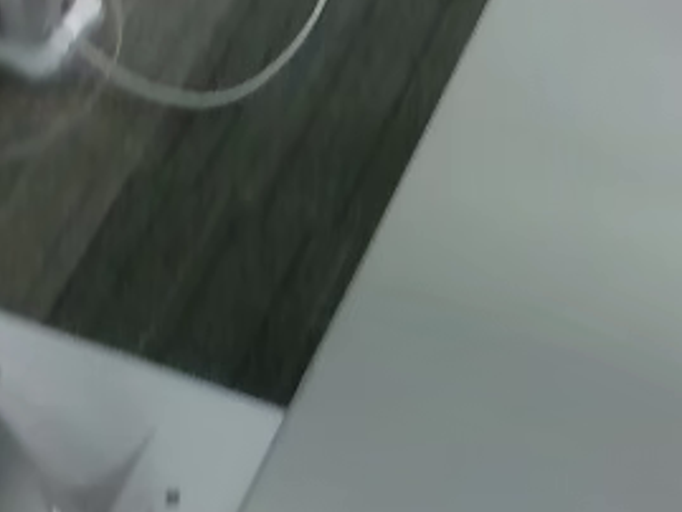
**Work out how far pixel (160, 391) is from pixel (657, 351). In mm, please. Digits only.**
604

**How far does the camera sit from pixel (657, 351) in mm? Digits only.**
280

**Quick sanity check: pixel (160, 391) more than 400 millimeters out from the camera? Reply YES or NO.**
YES.

**Figure out whether pixel (670, 302) or pixel (153, 444) is nearer the camera.**
pixel (670, 302)

**Compute the depth of pixel (105, 145) in camera coordinates. In mm, please. Digits only.**
1269

**Would pixel (211, 79) be more than 600 millimeters from the camera in this shot? Reply YES or NO.**
YES.

**How far is pixel (419, 107) from where the picture was taken in mm? Digits only.**
1240

